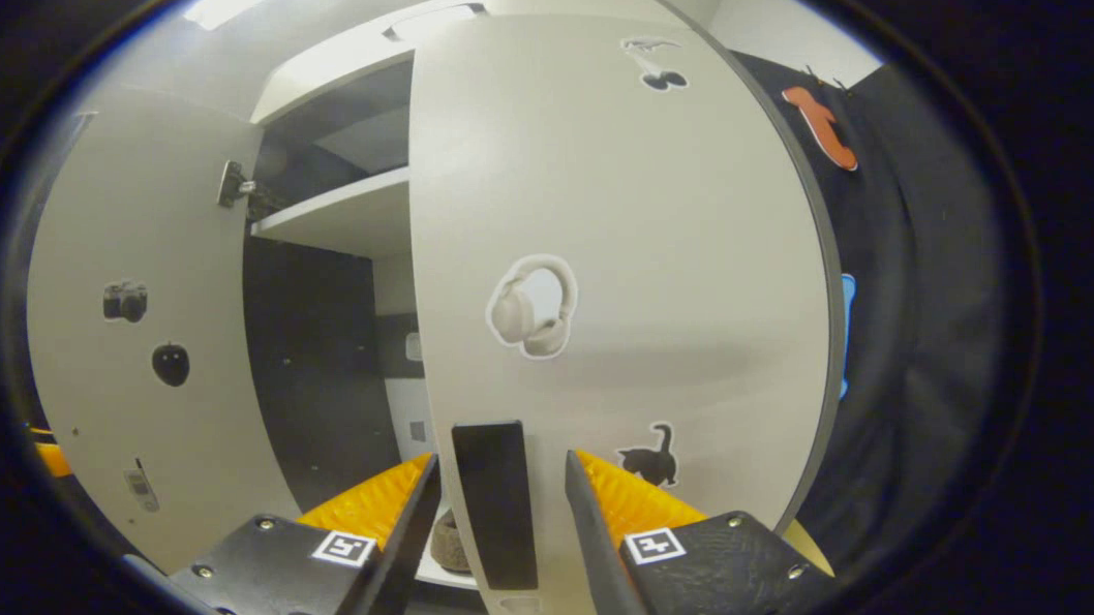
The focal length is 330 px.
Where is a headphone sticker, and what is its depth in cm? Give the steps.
Location: (540, 335)
Endpoints: (497, 285), (572, 322)
Apparent size = sqrt((572 - 497)^2 + (322 - 285)^2) = 84 px
True size ≈ 4.5 cm
Depth = focal length * true size / apparent size = 330 * 4.5 / 84 = 17.7 cm
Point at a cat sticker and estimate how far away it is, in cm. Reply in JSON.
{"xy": [650, 462], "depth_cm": 15.9}
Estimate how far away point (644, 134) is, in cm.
15.4
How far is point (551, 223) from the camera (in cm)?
16.6
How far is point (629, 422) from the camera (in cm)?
16.1
